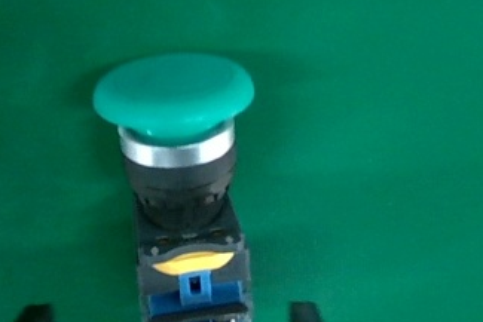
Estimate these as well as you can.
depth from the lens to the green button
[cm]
14.5
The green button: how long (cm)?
4.1
